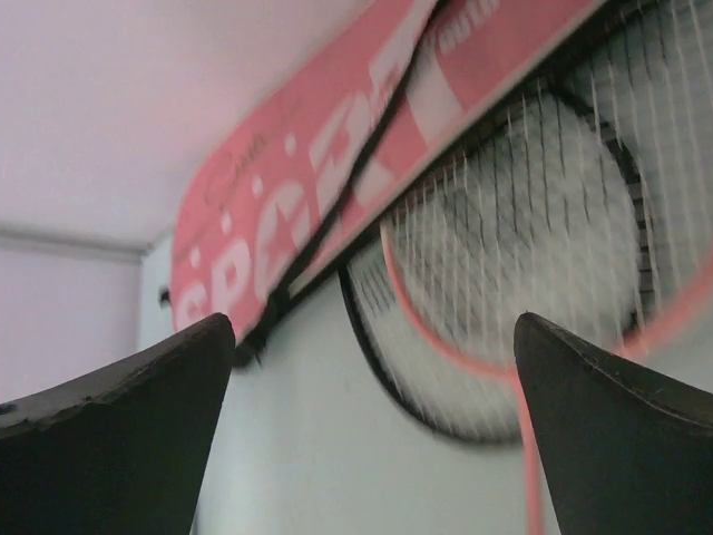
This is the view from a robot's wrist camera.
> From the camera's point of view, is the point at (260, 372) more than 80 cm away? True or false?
False.
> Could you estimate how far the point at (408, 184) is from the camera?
28.3 cm.
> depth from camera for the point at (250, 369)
45.9 cm.
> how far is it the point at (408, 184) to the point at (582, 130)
9.9 cm.
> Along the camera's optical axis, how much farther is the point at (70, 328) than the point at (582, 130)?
52.3 cm.
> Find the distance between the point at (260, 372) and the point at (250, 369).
2.0 cm.
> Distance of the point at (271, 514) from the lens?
40.0 cm.
